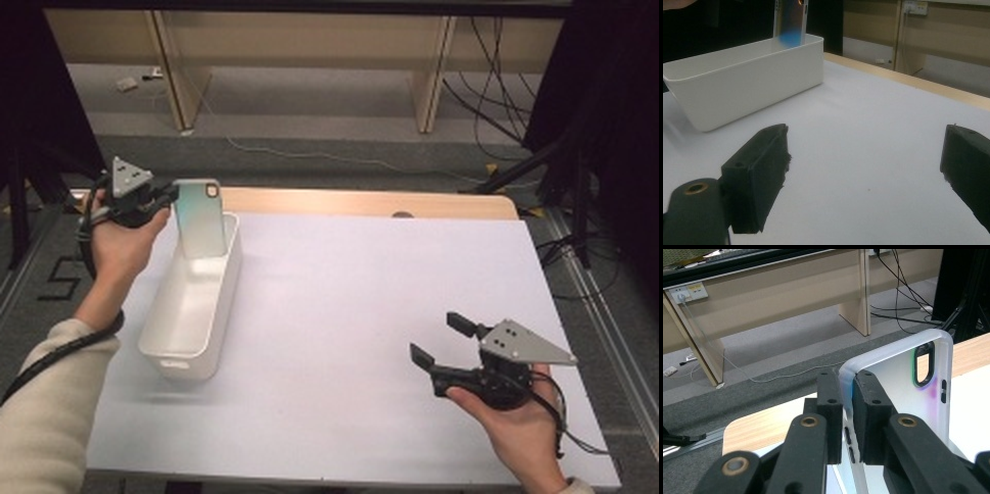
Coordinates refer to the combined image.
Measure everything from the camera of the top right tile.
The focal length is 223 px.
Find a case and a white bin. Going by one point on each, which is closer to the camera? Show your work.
Case: at (791, 19), depth ~ 42.8 cm
White bin: at (746, 82), depth ~ 35.7 cm
Compare the depths: 35.7 < 42.8
Answer: white bin
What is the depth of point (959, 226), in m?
0.222
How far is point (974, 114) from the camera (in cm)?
38.4
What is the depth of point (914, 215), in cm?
23.1
